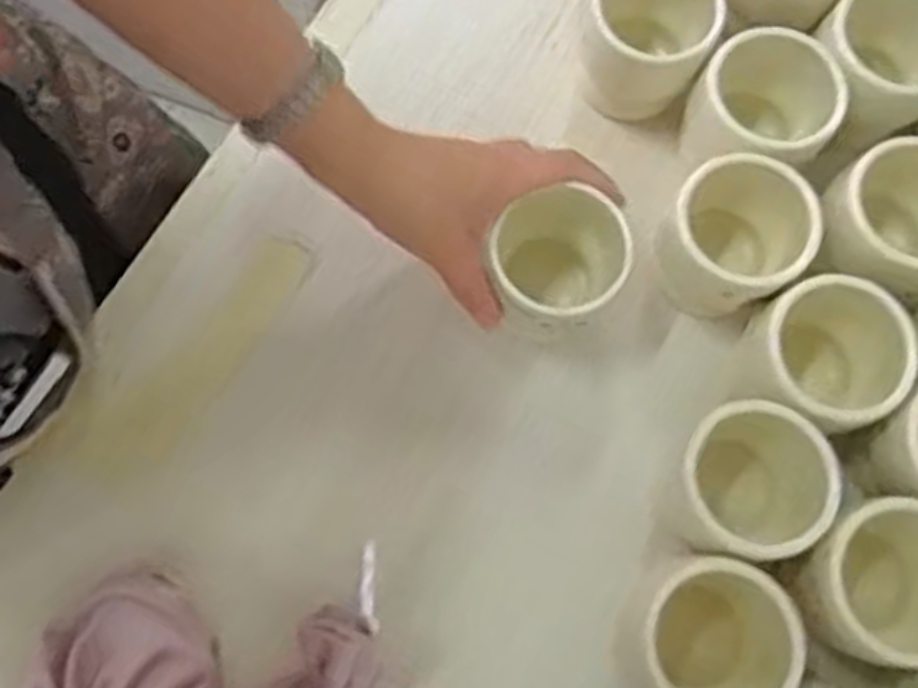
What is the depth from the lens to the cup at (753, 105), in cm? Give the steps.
Edge pixels: (686, 101), (849, 101)
True span across the line of sight ≈ 9.5 cm
Span in the image = 849 - 686 = 163 px
Focal length ≈ 1010 px
Distance from the camera = focal length * true span / span in the image = 1010 * 9.5 / 163 = 58.9 cm
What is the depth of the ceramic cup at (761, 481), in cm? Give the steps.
Edge pixels: (667, 491), (841, 490)
True span across the line of sight ≈ 8.9 cm
Span in the image = sqrt((841 - 667)^2 + (491 - 490)^2) = 174 px
Distance from the camera = focal length * true span / span in the image = 1010 * 8.9 / 174 = 51.7 cm
